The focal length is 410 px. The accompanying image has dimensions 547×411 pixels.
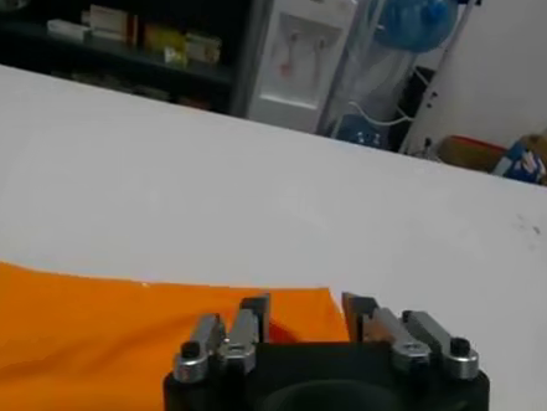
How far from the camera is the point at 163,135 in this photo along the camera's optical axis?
52.9 cm

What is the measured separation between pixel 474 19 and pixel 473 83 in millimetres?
316

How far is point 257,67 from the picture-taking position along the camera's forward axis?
1.57 m

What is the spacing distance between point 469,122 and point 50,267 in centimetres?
226.2

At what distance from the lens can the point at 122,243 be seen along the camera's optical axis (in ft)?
1.20

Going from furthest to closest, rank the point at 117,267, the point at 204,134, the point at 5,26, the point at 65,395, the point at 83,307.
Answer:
1. the point at 5,26
2. the point at 204,134
3. the point at 117,267
4. the point at 83,307
5. the point at 65,395

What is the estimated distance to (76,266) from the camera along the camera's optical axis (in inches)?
13.21

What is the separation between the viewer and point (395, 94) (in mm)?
2014

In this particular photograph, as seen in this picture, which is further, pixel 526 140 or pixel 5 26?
pixel 526 140

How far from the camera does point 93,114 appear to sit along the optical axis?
0.53 meters

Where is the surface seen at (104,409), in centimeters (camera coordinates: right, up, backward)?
(-10.2, -12.4, -25.0)

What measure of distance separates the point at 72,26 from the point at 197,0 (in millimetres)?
502

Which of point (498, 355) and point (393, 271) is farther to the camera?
point (393, 271)

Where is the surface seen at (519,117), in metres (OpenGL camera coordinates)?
(1.345, 0.481, -2.155)

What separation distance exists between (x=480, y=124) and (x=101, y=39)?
190.2 centimetres

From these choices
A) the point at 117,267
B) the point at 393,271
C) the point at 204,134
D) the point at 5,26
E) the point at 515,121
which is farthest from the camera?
the point at 515,121

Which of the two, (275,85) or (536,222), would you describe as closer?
(536,222)

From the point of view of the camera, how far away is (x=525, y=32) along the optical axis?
6.226ft

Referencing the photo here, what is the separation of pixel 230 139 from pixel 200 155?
67mm

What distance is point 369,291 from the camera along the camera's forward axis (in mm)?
396

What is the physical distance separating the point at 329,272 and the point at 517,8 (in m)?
2.04

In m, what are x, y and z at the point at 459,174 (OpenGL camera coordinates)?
(0.314, 0.052, -0.671)

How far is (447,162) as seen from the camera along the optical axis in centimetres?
212.3
